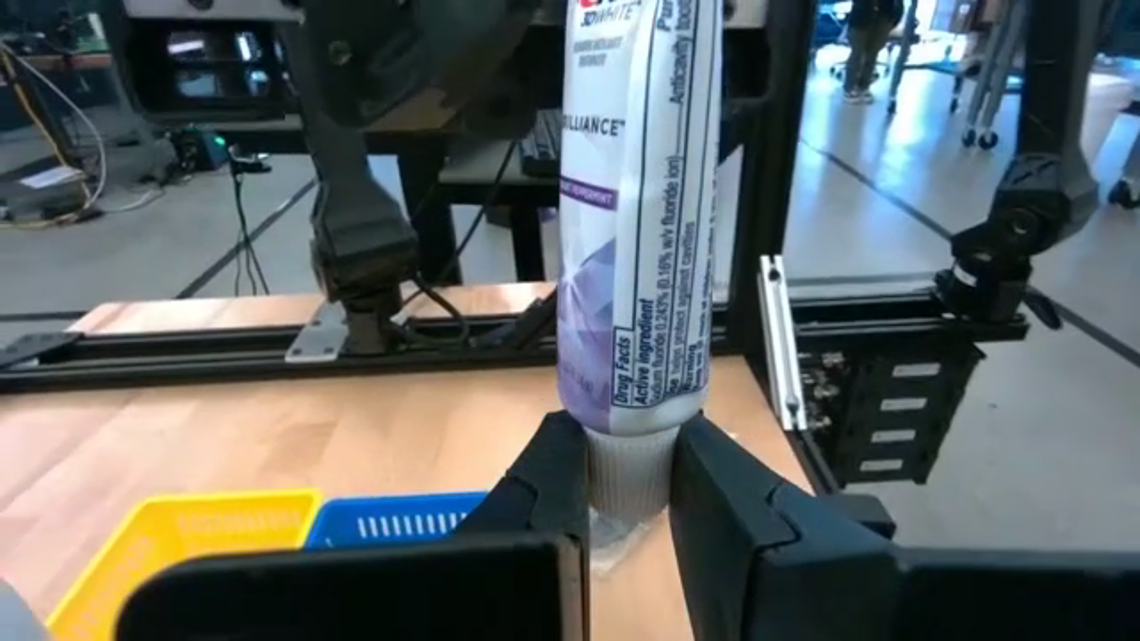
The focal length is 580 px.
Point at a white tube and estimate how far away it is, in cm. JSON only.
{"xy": [643, 43], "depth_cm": 7.3}
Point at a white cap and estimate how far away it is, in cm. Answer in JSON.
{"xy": [631, 460], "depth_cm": 8.8}
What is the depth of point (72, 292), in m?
2.628
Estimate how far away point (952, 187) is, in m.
3.219
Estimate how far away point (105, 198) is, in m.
3.777
